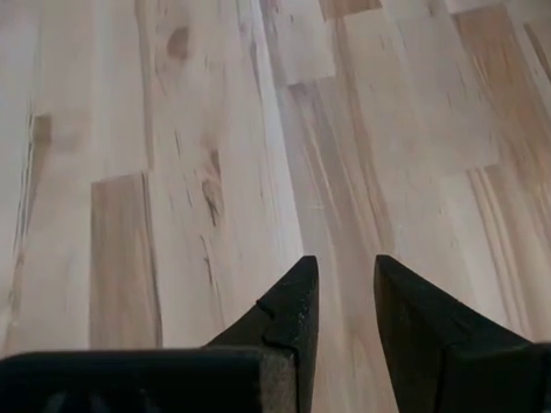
Q: What's the camera's distance to pixel <396, 41>? Roughly is fine.
A: 26 centimeters
Q: For this image, determine the depth of pixel <365, 68>. Roughly is fine.
A: 25 centimeters
Q: How far from the camera would you say pixel <48, 294> is? Roughly is fine.
A: 24 centimeters
Q: Of pixel <483, 278> and pixel <344, 89>, which sits deeper in the scene?
A: Pixel <344, 89>
Q: Distance, pixel <48, 294> to pixel <355, 169>? Roughly is fine.
A: 20 centimeters
Q: Looking at this photo, what's the depth of pixel <511, 106>? Roughly is fine.
A: 23 centimeters
Q: Is the separation between pixel <355, 169> and the camera under 10 centimeters?
A: No
